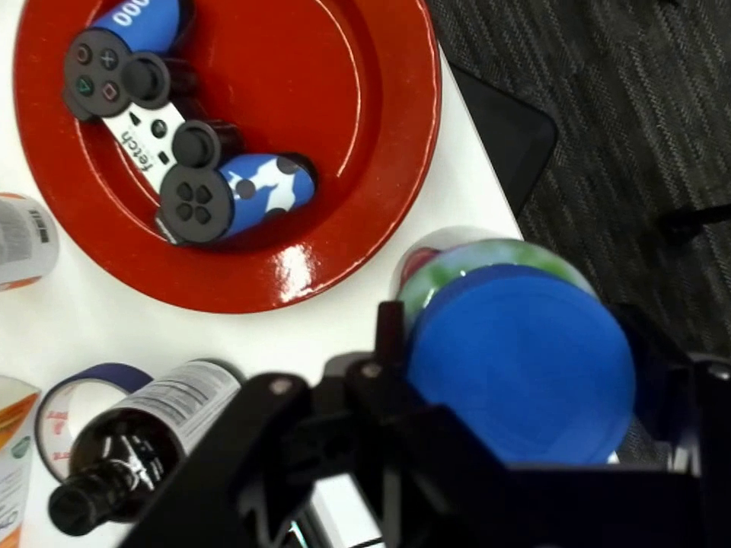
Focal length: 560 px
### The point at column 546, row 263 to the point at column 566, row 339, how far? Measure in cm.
3.0

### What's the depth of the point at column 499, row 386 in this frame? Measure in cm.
13.7

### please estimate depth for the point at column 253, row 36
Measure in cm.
34.0

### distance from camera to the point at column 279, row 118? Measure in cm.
34.3

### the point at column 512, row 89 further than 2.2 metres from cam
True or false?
false

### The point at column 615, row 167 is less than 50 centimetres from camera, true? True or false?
false

